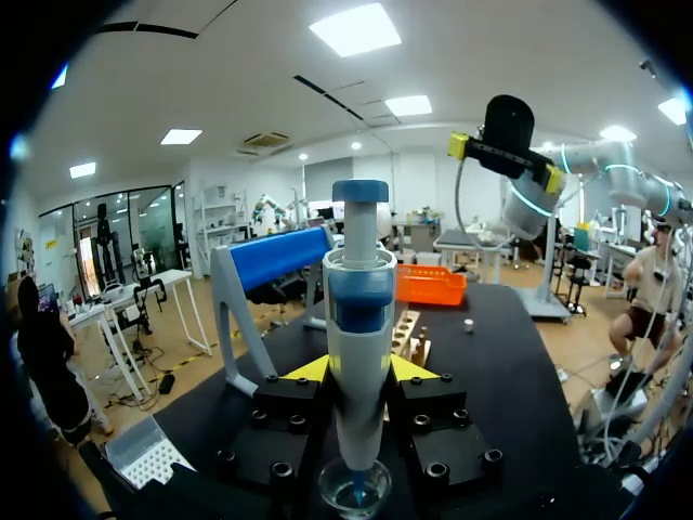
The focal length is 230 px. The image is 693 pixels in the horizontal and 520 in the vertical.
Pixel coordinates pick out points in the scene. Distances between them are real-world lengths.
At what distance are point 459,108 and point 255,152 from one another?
13.592ft

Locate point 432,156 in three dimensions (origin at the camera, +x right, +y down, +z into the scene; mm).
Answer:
(1763, -2668, 4713)

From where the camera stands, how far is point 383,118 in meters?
3.269

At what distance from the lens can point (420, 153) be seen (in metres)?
4.797

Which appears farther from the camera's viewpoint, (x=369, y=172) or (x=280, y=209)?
(x=369, y=172)

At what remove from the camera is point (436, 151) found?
15.449 ft

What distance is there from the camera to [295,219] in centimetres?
313.7

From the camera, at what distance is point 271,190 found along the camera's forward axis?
551.4 cm

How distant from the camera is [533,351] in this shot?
0.394 m

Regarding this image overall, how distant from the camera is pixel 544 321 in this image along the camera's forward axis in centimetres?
175.0

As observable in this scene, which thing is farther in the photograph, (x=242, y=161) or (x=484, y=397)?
(x=242, y=161)

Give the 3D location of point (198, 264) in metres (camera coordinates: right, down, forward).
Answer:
(-3.372, -0.121, 4.061)

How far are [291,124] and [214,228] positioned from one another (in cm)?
255.8

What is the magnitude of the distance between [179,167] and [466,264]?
6.402 metres

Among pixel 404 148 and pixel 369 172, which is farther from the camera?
pixel 369 172

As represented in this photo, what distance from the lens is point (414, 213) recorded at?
4.292 metres

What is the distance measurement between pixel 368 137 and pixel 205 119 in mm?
3059
